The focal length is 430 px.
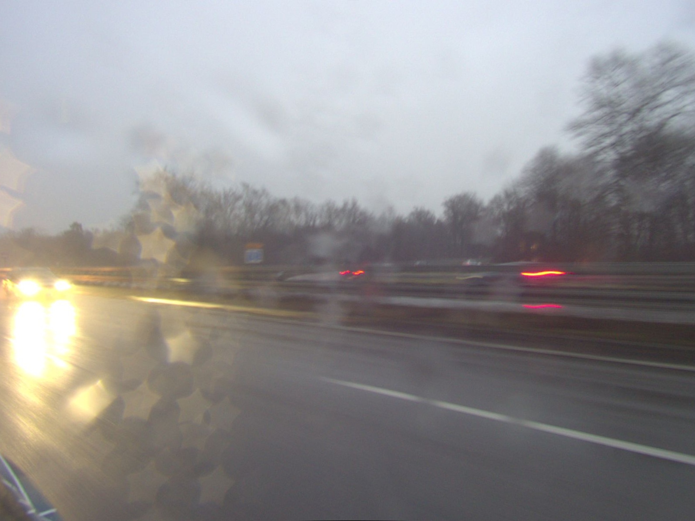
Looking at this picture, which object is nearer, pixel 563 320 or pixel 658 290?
pixel 658 290

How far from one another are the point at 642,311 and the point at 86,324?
1310 centimetres

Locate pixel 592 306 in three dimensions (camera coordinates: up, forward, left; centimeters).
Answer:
(-88, 845, -482)

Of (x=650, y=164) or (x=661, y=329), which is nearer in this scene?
(x=661, y=329)

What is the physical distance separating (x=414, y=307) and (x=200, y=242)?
5879cm

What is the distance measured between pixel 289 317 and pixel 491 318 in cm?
585

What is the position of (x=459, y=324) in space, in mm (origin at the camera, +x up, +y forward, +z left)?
(-1361, 9449, -2451)

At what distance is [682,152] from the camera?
33.6 m

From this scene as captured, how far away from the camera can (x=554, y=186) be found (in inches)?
2198

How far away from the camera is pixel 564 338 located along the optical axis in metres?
7.91

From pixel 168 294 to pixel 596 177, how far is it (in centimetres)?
3739

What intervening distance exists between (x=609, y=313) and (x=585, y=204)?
34797 millimetres

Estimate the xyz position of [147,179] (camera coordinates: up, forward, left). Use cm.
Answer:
(1325, 7413, 3388)

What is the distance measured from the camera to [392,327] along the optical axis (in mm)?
10432

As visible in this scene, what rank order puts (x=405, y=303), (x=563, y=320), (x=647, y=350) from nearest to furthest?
(x=647, y=350) → (x=563, y=320) → (x=405, y=303)

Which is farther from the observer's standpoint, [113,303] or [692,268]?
[113,303]

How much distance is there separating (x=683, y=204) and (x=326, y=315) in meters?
35.5

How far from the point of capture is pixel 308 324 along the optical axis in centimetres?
1091

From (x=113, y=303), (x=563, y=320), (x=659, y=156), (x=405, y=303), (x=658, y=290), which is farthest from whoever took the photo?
(x=659, y=156)

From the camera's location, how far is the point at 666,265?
771cm

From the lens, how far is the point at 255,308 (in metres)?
14.0

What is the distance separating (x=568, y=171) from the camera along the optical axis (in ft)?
163

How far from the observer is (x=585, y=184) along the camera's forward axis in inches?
1539
